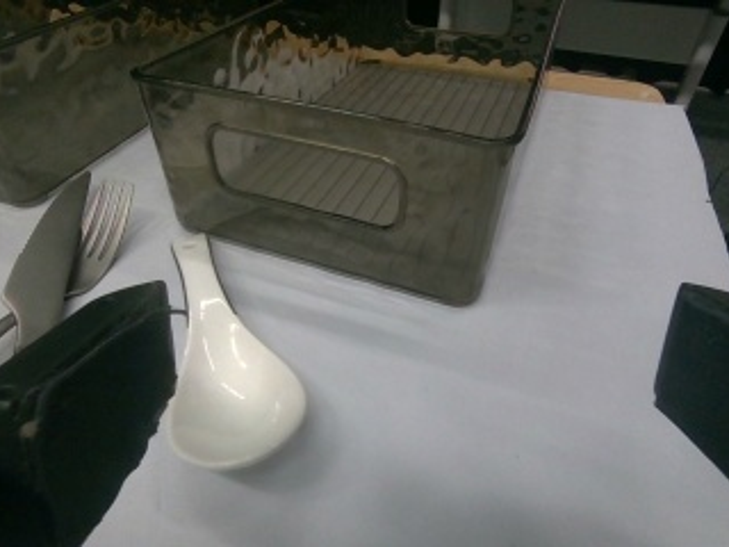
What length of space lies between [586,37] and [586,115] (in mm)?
1410

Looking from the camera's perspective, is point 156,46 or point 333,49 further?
point 333,49

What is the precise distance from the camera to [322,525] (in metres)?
0.144

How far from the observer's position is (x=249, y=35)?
0.267m

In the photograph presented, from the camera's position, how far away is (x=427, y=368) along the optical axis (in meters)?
0.185

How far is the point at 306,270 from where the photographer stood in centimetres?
22.4

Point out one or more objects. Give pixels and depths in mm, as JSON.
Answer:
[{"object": "white soup spoon", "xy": [222, 374], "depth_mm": 171}]

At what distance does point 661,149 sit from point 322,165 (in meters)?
0.214

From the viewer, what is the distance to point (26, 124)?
0.243m

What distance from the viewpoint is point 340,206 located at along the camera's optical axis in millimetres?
256

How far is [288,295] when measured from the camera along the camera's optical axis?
0.699 feet

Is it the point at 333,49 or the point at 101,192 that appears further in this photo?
the point at 333,49

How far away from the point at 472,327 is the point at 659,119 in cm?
24.7

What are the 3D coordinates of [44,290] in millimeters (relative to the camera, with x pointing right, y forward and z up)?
(-131, 201, -7)

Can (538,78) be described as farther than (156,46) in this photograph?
No

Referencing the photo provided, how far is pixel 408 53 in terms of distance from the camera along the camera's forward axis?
1.333ft

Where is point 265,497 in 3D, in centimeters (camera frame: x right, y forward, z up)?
(-3.0, 15.0, -6.8)

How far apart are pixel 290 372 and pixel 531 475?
8.4cm
